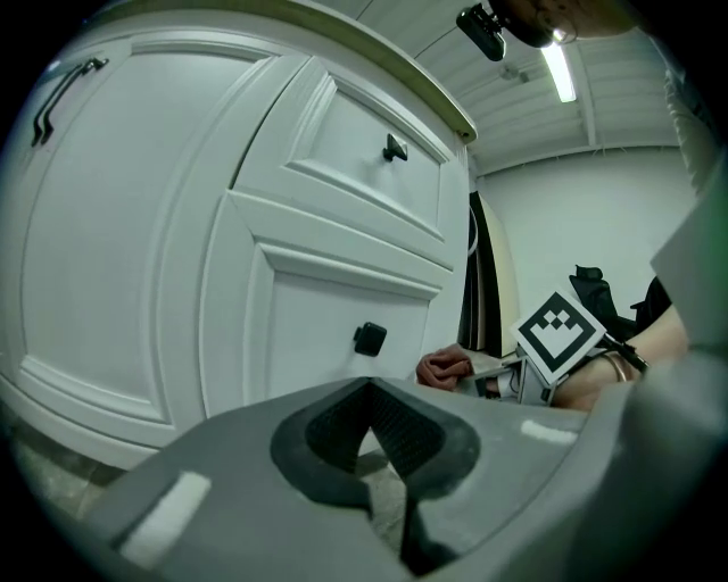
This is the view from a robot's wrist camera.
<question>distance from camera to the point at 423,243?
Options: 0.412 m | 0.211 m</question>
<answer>0.211 m</answer>
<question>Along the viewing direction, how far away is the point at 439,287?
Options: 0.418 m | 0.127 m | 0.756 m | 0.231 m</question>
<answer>0.231 m</answer>
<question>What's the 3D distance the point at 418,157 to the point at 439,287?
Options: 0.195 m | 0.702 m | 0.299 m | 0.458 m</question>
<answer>0.195 m</answer>
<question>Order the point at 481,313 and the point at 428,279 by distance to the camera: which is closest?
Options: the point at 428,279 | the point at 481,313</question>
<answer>the point at 428,279</answer>
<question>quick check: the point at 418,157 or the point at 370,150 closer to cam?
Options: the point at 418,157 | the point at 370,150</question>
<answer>the point at 370,150</answer>
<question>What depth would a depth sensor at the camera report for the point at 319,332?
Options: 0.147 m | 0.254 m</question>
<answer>0.147 m</answer>
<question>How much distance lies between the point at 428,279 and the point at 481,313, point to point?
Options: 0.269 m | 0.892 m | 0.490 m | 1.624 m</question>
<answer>1.624 m</answer>
